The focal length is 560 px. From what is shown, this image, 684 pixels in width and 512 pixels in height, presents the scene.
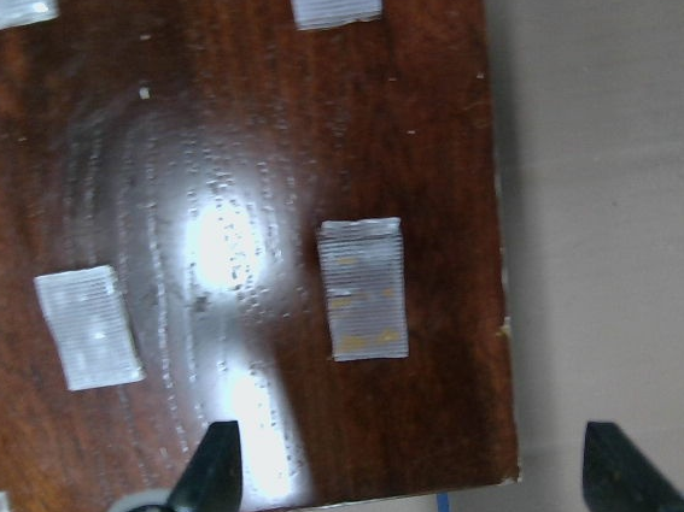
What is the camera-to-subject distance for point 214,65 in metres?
0.22

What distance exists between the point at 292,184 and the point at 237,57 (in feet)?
0.17

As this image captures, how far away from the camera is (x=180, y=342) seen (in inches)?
9.76

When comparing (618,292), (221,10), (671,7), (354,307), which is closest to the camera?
(221,10)

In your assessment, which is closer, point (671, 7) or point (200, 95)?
point (200, 95)

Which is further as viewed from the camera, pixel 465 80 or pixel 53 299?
pixel 53 299

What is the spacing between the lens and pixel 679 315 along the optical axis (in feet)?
1.46

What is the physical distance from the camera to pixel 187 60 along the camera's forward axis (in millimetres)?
219

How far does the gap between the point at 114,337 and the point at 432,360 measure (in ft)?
0.45

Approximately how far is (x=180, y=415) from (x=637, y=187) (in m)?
0.36

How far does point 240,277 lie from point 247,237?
0.02 meters

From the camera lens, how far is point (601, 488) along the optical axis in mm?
123

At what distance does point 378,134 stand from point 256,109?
49mm

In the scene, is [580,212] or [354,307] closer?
[354,307]

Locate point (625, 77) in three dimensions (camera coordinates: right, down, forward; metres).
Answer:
(0.206, -0.130, 0.402)

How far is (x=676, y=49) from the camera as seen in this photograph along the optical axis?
0.40m

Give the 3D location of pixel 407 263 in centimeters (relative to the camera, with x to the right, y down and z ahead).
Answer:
(2.7, 0.3, 23.5)

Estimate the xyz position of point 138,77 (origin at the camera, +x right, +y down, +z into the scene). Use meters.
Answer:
(-0.079, -0.069, 0.222)

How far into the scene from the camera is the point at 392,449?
0.26 metres

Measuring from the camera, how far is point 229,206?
0.23 metres

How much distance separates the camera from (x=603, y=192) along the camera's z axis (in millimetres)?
424

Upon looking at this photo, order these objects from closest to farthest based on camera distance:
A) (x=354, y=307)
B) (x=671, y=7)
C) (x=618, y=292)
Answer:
1. (x=354, y=307)
2. (x=671, y=7)
3. (x=618, y=292)

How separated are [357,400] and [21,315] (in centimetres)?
14.9
